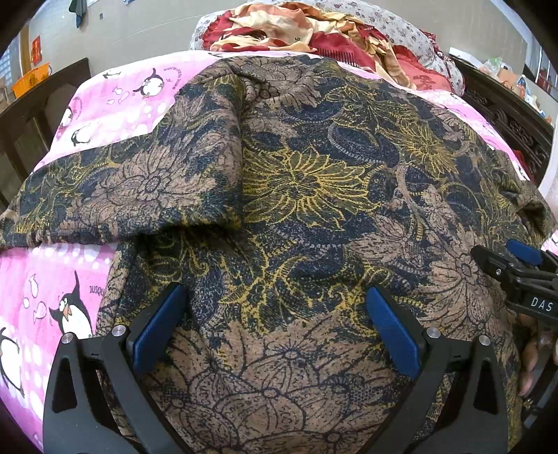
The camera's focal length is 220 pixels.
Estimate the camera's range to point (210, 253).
11.5 cm
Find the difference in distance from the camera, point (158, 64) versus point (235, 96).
4.8 cm
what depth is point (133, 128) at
18.5 cm
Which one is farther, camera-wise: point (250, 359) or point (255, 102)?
point (255, 102)
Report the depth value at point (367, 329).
9.3 cm
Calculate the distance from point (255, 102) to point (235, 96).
4.6 cm
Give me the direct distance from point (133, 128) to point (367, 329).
28.2 cm
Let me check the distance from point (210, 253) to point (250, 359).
6.1 cm
